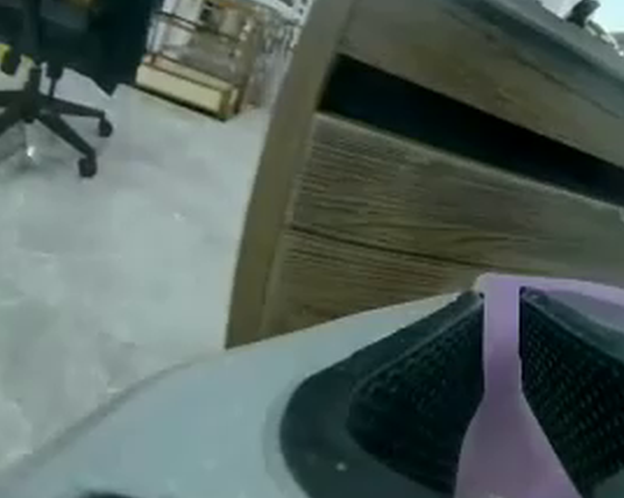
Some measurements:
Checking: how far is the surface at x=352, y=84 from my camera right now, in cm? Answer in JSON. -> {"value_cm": 16.5}
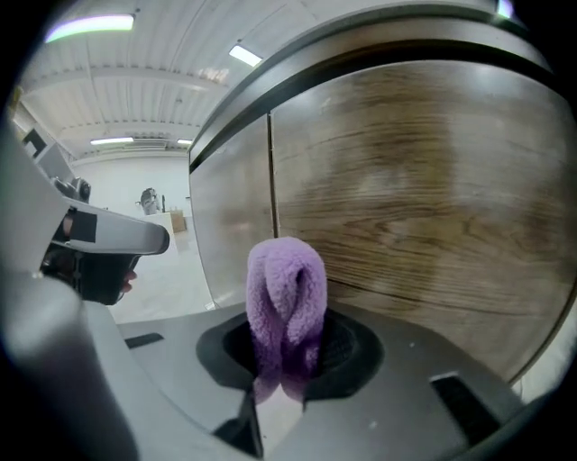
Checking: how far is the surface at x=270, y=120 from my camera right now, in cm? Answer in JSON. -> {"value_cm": 14.0}
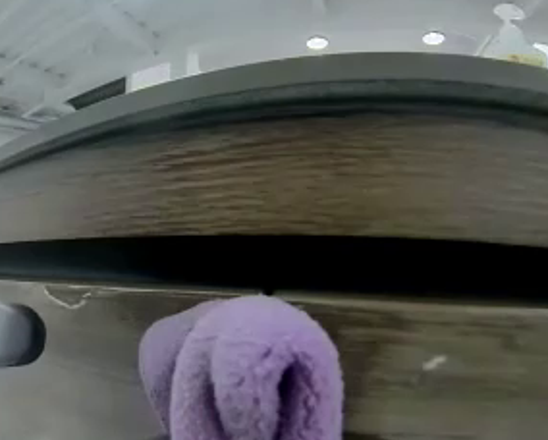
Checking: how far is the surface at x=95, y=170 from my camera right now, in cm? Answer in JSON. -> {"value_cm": 14.0}
